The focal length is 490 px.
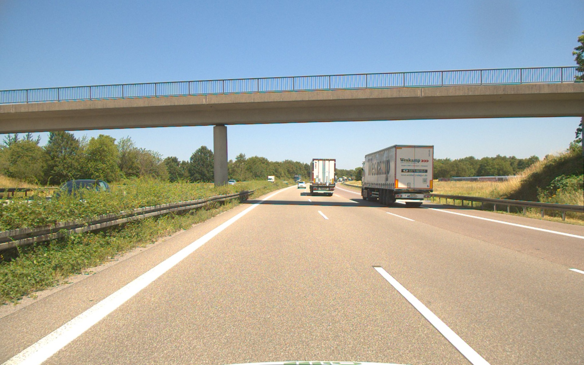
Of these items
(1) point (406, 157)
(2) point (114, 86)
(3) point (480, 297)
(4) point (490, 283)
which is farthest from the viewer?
(2) point (114, 86)

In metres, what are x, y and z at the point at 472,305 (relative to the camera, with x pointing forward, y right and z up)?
(6.28, 2.25, -1.54)

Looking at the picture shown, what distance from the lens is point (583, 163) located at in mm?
31722

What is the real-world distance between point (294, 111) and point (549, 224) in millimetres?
19019

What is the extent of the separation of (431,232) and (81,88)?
28.0 metres

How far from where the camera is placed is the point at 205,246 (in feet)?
37.3

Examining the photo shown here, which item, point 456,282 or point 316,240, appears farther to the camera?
point 316,240

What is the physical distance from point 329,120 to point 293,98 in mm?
3921

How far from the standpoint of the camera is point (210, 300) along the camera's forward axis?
6.26 m

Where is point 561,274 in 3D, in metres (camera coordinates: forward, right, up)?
(8.62, 4.64, -1.59)

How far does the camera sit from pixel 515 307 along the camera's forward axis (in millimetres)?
6170

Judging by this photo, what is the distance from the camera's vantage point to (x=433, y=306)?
6.17 m

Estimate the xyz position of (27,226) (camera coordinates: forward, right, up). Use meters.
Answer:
(8.62, -4.73, -0.78)

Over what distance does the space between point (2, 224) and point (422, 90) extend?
27.3 meters

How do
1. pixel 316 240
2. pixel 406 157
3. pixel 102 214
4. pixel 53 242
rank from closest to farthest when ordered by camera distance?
pixel 53 242 → pixel 102 214 → pixel 316 240 → pixel 406 157

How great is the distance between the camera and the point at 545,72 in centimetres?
3037

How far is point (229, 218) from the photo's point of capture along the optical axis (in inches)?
782

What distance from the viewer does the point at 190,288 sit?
700 cm

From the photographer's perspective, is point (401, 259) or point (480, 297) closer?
point (480, 297)

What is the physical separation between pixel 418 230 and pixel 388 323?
11440mm

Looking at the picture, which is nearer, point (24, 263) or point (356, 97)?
point (24, 263)

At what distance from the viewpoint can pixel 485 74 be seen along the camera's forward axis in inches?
1213

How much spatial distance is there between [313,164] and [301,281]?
4652cm
